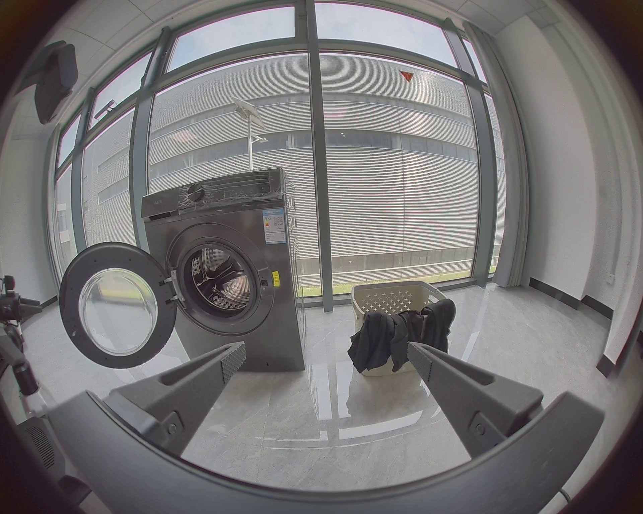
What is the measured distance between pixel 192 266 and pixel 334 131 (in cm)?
114.9

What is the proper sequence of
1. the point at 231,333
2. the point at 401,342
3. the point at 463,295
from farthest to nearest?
the point at 463,295
the point at 231,333
the point at 401,342

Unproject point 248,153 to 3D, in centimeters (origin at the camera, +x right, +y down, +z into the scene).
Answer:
(-48.1, -68.0, 99.2)

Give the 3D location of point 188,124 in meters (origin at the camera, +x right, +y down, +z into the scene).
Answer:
(-1.008, -1.007, 0.914)

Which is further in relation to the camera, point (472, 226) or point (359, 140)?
point (472, 226)

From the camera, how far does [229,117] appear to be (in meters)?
0.942

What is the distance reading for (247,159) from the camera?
1.042 meters

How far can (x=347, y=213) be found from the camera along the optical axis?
1.188m

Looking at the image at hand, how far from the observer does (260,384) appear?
0.634 metres

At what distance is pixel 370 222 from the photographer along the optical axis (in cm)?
121.4

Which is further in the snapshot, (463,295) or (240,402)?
(463,295)

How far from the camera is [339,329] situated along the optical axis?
1.011 m

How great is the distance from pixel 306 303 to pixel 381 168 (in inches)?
44.23

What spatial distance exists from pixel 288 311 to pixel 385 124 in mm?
1335

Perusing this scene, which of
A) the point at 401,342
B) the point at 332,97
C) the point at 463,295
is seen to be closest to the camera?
the point at 401,342

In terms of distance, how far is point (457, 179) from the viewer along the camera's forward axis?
3.816 feet

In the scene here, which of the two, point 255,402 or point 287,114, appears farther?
point 287,114

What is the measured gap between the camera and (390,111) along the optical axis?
38.56 inches

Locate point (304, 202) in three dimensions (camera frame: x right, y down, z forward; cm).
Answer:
(-11.1, -36.3, 113.7)

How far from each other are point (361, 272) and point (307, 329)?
0.587 m

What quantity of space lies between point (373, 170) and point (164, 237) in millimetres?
1244

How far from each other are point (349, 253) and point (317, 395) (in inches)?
36.39

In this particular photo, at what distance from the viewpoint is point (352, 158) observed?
1082mm
